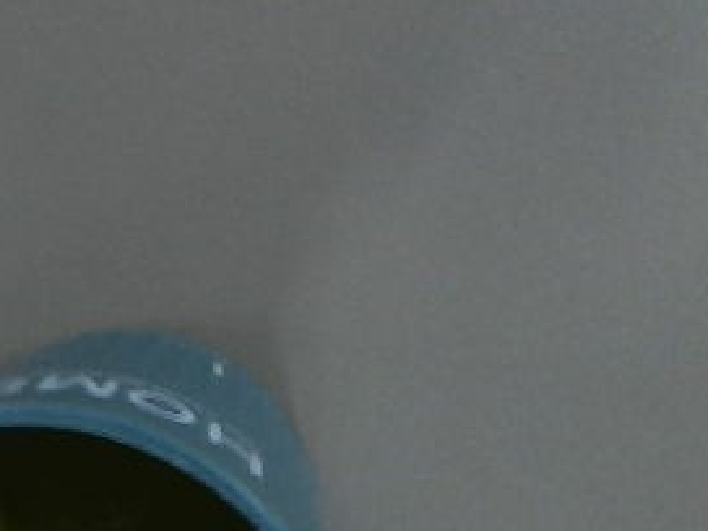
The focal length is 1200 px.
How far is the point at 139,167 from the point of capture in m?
0.245

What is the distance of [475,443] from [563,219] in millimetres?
49

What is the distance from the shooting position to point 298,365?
252mm

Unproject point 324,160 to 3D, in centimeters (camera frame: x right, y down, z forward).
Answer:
(-0.6, -2.2, 24.8)

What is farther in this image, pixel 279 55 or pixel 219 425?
pixel 279 55

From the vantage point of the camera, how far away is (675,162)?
0.255 m

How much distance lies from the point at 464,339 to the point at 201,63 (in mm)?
78

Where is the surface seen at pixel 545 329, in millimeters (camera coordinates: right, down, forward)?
(38, 12, 256)

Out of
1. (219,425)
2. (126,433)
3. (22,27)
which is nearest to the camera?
(126,433)

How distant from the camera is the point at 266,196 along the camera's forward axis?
0.248 metres

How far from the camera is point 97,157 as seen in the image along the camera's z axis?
244 millimetres

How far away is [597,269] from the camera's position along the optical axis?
256 millimetres

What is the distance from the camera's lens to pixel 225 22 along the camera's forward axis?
244 mm

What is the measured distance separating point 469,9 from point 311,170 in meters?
0.046

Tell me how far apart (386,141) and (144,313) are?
0.061 metres

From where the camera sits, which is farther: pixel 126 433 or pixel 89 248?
pixel 89 248

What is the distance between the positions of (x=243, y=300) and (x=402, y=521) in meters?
0.055

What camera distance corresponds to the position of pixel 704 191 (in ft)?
0.840

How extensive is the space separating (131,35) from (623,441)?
0.424ft

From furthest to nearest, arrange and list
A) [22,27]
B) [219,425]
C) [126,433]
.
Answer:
[22,27], [219,425], [126,433]

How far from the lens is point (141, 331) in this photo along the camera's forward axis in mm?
246

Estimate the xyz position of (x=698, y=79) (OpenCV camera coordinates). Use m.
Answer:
(0.069, -0.038, 0.254)

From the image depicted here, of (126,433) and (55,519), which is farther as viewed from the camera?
(55,519)
